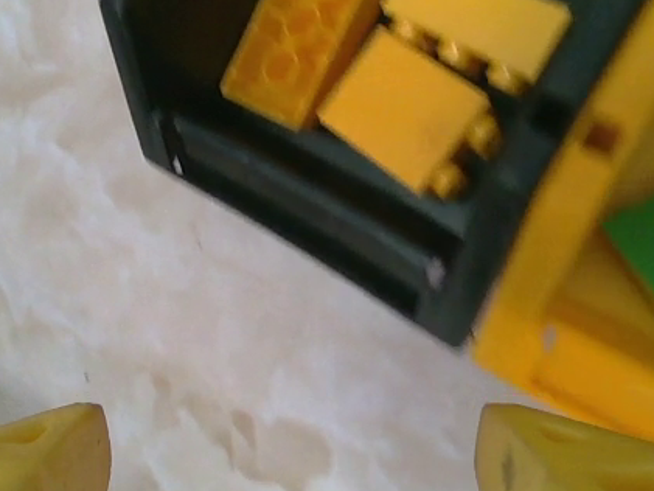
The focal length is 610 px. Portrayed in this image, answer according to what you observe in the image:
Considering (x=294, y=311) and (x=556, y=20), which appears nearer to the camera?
(x=556, y=20)

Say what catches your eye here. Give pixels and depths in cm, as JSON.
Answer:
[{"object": "yellow-orange bin", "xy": [631, 120], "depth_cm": 10.9}, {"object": "black plastic bin", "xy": [305, 190], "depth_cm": 16.9}]

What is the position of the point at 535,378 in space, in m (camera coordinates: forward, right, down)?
(0.153, 0.050, 0.032)

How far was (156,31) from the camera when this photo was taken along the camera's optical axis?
0.541 feet

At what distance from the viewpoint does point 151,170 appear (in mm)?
239

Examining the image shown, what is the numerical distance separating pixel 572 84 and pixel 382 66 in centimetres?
7.0

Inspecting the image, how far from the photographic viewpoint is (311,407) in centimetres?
21.3

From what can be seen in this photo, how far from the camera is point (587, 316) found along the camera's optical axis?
16.5 centimetres

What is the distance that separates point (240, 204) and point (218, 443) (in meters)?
0.093

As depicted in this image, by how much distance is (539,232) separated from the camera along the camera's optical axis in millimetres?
117

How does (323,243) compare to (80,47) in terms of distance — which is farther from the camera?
(80,47)

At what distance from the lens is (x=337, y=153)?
195mm

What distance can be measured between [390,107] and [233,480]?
143 millimetres

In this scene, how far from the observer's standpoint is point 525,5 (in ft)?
0.519

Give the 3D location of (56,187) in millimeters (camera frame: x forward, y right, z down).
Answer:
(255, -116, -25)

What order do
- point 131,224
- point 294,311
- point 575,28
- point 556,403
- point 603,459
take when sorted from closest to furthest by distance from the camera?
point 603,459 < point 575,28 < point 556,403 < point 294,311 < point 131,224

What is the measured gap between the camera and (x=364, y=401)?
0.680ft

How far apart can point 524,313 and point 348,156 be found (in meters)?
0.080
